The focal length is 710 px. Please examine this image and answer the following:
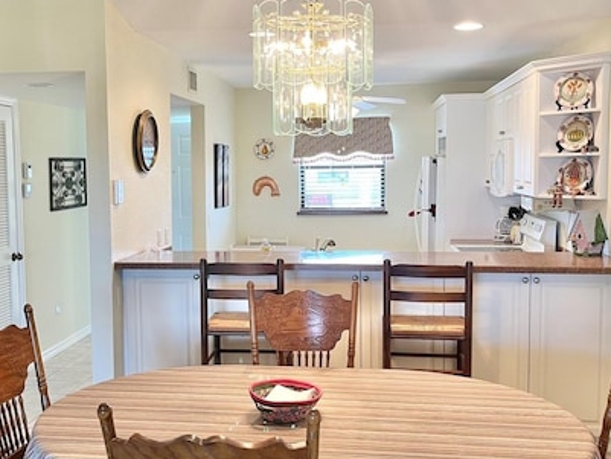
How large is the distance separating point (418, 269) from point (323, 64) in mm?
1259

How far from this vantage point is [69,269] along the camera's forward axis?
6.15m

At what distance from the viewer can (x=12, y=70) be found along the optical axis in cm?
382

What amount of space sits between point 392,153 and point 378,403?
204 inches

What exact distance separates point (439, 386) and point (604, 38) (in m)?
2.68

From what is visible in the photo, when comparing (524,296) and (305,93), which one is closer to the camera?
(305,93)

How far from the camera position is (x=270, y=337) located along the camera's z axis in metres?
2.88

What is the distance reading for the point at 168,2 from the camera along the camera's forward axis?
391cm

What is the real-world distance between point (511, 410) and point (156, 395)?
1.16 m

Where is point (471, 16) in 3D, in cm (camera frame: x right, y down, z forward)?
(96, -123, 414)

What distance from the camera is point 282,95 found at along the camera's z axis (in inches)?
109

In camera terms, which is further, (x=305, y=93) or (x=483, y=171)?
(x=483, y=171)

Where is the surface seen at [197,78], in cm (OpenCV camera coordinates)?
(-89, -124, 579)

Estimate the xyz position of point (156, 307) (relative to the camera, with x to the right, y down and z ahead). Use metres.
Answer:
(-0.85, 0.44, 3.98)

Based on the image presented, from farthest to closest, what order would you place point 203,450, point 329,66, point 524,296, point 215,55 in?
point 215,55, point 524,296, point 329,66, point 203,450

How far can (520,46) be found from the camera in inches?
200

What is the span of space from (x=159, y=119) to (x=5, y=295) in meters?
1.71

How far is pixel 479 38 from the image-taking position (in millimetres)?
4807

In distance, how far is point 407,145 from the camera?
728 centimetres

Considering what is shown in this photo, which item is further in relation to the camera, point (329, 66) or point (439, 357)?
point (439, 357)

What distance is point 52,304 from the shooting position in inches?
229

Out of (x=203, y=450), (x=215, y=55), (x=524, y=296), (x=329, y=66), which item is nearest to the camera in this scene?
(x=203, y=450)

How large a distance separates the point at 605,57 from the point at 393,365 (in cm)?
207
